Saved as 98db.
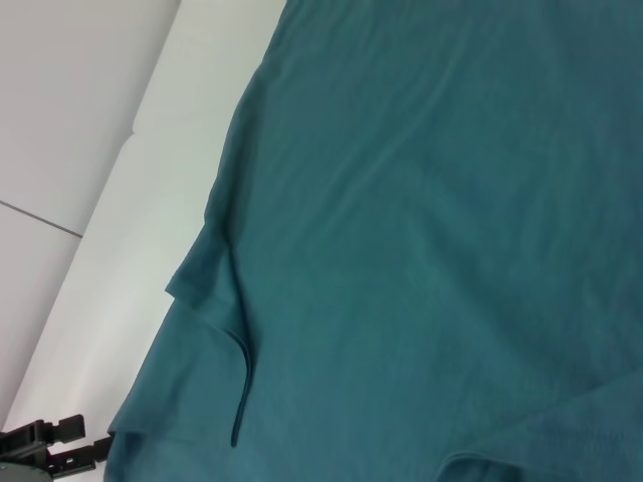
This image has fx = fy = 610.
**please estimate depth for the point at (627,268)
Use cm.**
28.6 centimeters

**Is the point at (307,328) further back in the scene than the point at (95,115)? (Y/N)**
N

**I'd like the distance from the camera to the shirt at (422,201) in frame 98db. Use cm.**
39.8 centimeters

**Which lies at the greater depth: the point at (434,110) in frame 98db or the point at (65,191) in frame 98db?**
the point at (65,191) in frame 98db

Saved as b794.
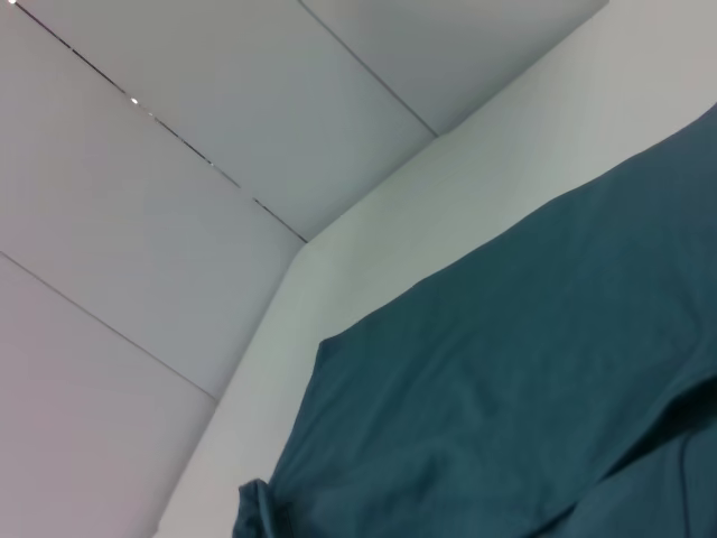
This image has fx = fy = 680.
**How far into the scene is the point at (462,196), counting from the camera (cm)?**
81.5 centimeters

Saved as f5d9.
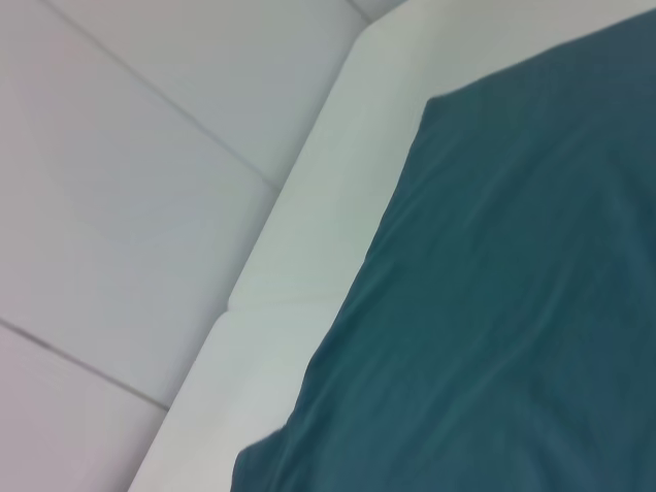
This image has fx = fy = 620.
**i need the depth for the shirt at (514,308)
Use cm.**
48.1 centimeters

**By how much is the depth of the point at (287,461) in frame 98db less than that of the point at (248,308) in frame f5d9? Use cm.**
45.3 centimeters

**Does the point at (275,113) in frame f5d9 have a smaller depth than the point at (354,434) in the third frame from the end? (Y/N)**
N

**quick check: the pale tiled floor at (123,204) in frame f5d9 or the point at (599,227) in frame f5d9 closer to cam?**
the point at (599,227) in frame f5d9

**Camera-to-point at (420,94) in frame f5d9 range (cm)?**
81.7 centimeters

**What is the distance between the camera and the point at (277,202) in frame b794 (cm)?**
124.2 centimeters

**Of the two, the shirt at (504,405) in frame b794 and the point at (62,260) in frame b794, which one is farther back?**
the point at (62,260) in frame b794

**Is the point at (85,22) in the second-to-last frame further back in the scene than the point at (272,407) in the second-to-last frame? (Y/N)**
Y

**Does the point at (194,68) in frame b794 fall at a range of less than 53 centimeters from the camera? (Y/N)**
N

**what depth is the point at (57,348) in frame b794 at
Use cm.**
94.0 centimeters

